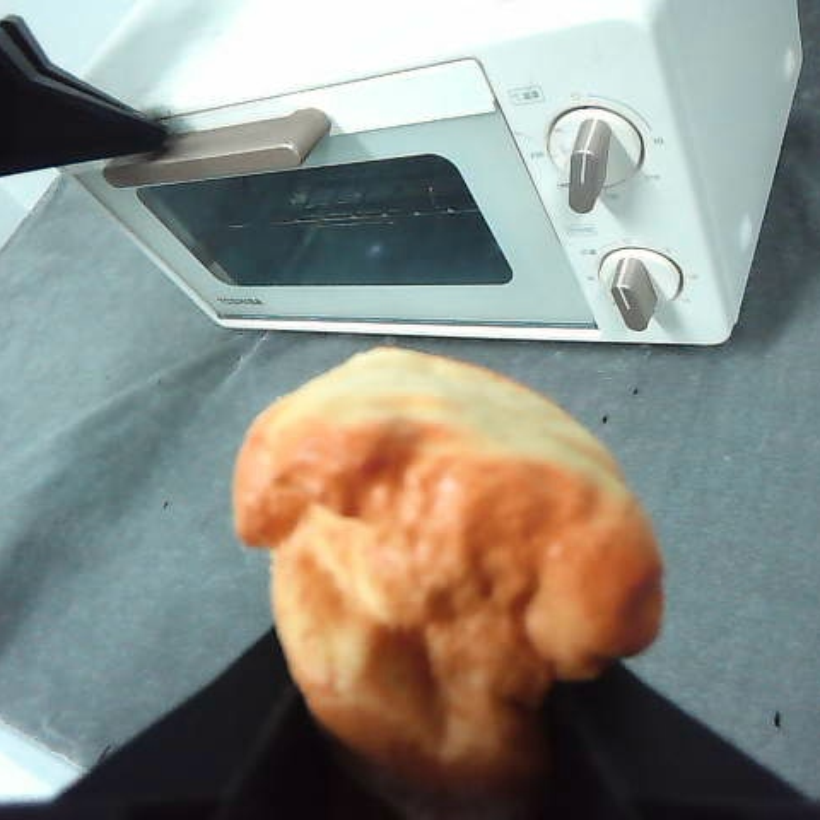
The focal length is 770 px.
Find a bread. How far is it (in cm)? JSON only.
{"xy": [450, 554], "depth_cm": 7.7}
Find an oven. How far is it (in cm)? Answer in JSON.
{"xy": [663, 103], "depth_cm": 26.6}
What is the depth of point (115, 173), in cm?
39.9
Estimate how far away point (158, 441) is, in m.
0.57
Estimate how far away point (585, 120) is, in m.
0.28
